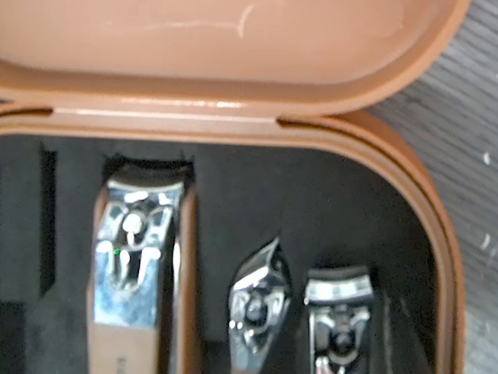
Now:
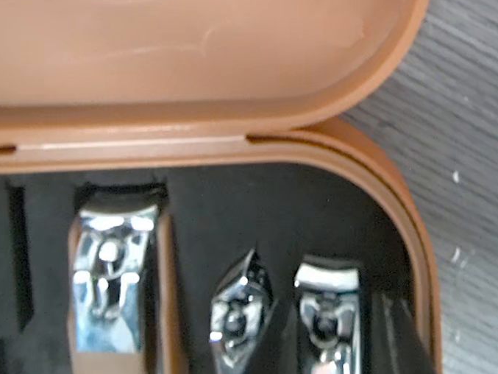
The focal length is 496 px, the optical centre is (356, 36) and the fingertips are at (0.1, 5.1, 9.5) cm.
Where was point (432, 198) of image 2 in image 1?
[460, 180]
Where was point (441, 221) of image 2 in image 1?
[470, 204]
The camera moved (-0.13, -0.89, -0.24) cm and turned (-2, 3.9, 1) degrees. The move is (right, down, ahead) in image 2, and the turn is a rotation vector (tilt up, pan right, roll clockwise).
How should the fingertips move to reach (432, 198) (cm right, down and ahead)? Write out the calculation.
Same point in image 1: (460, 180)
Lens distortion: small
With the camera's turn undone = (460, 180) rotated by (2, -3.9, -1) degrees = (427, 158)
Shift in y = 158 - 198 = -40 px
Pixels from centre = 158 - 36 = 122 px
Depth = (focal length * move down - pixels from centre * move ahead) / shift = (496 * (-0.89) - 122 * (-0.24)) / (-40) = (-441.44 - (-29.28)) / (-40) = -412.16 / (-40) = 10.3 cm
Right of the camera ~ 1.6 cm
Down from the camera ~ 3.1 cm
Offset = (right, down, depth) - fingertips = (1.6, 3.1, 10.3) - (0.1, 5.1, 9.5) = (1.5, -2.0, 0.8) cm
Between the fingers? no
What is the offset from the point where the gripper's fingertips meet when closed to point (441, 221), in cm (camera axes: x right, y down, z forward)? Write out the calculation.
Same point in image 1: (470, 204)
Lens distortion: small
With the camera's turn undone = (470, 204) rotated by (2, -3.9, -1) degrees = (437, 181)
Shift in y = 181 - 221 = -40 px
Pixels from centre = 181 - 36 = 145 px
Depth = (focal length * move down - pixels from centre * move ahead) / shift = (496 * (-0.89) - 145 * (-0.24)) / (-40) = (-441.44 - (-34.8)) / (-40) = -406.64 / (-40) = 10.2 cm
Right of the camera ~ 1.8 cm
Down from the camera ~ 3.5 cm
Offset = (right, down, depth) - fingertips = (1.8, 3.5, 10.2) - (0.1, 5.1, 9.5) = (1.7, -1.6, 0.7) cm
Between the fingers? maybe
